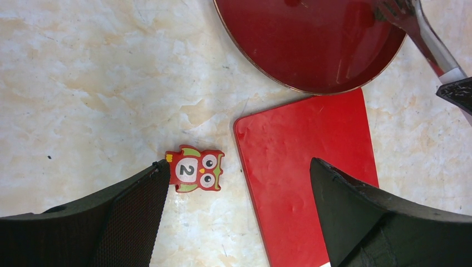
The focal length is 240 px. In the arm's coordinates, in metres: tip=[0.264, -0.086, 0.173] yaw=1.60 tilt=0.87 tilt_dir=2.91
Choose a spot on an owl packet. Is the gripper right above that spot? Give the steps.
Owl packet: at (195, 165)
Spot straight below the gripper: (203, 144)
Offset right in the image ≈ -0.013 m
Offset up in the image ≈ -0.024 m
Image right, in the arm's axes = (cos(yaw), sin(yaw)) = (cos(1.60), sin(1.60)) = (-0.029, 1.000)
Image up, in the arm's axes = (-sin(yaw), cos(yaw)) = (-1.000, -0.029)
Move = offset right * image right + offset up * image up = -0.013 * (-0.029, 1.000) + (-0.024) * (-1.000, -0.029) = (0.024, -0.012) m
Target = tip + move = (0.264, -0.086) + (0.024, -0.012) = (0.288, -0.098) m
Distance to move = sqrt(0.024^2 + (-0.012)^2) = 0.027 m
Lined up (within 0.02 m)? 0.027 >= 0.02, so no
